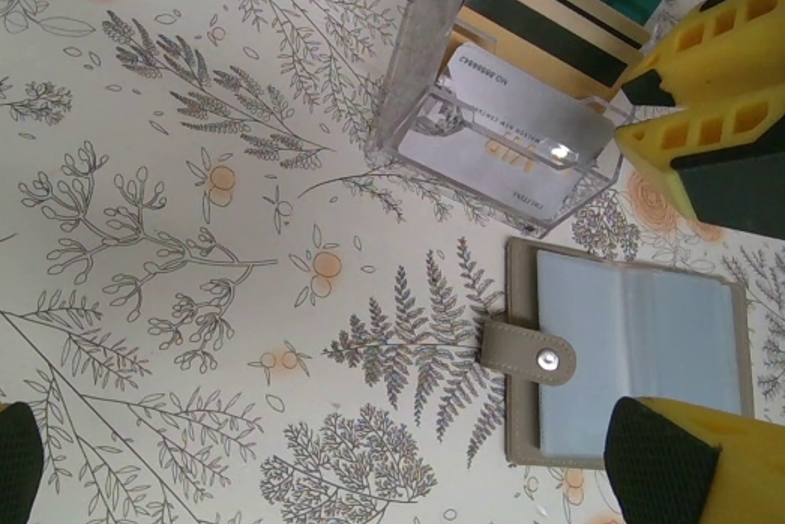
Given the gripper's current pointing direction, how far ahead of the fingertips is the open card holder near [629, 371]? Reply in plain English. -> The remaining forward travel before the fingers are even with the open card holder near [629, 371] is 155 mm.
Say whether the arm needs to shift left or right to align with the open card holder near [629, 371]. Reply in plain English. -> Compared with the jaws, the open card holder near [629, 371] is off to the right.
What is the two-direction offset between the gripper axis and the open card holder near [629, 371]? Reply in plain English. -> The sideways and vertical offset from the gripper's axis to the open card holder near [629, 371] is 155 mm right and 123 mm down.
